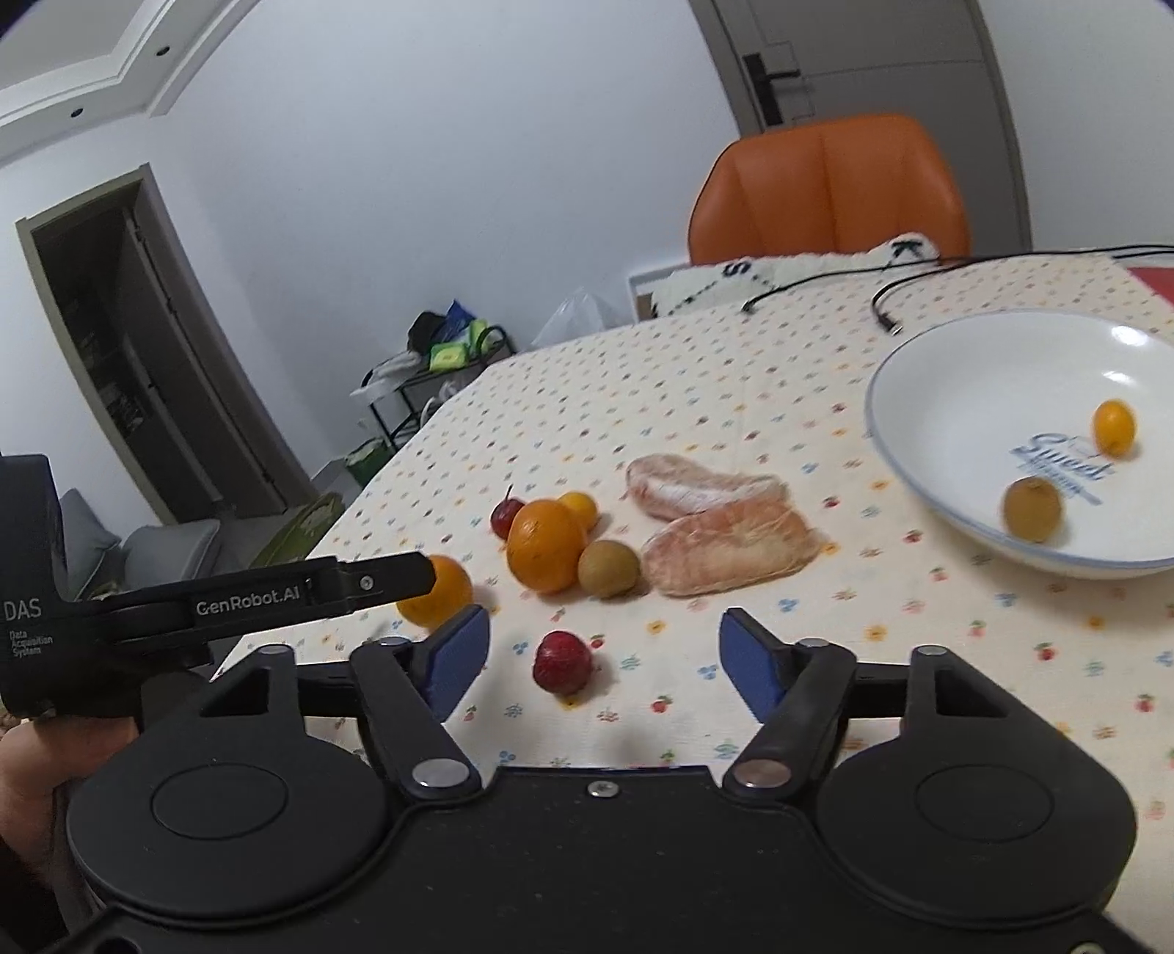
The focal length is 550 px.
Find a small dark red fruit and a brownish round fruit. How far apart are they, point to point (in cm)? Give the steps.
Small dark red fruit: at (564, 657), depth: about 19.9 cm
Brownish round fruit: at (1033, 508), depth: about 15.5 cm
Gap in the image plane: about 18.1 cm
Depth gap = 19.9 - 15.5 = 4.4 cm
Total distance = sqrt(gap in the image plane^2 + depth gap^2) = sqrt(18.1^2 + 4.4^2) = 18.6 cm
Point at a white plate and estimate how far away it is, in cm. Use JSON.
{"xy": [980, 402], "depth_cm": 23.8}
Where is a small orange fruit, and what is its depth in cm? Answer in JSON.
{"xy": [450, 577], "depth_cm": 25.5}
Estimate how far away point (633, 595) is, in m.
0.24
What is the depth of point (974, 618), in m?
0.16
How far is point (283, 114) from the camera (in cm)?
156.0
